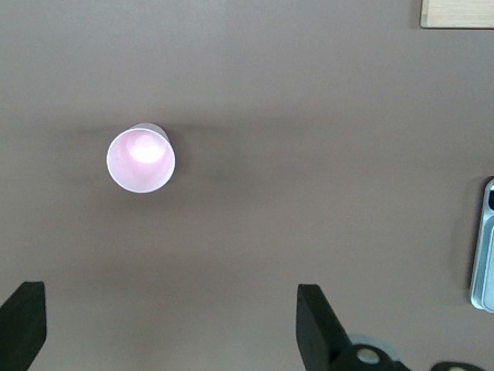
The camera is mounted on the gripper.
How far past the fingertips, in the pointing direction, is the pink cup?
0.394m
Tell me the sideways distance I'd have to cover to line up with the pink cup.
0.067m to the left
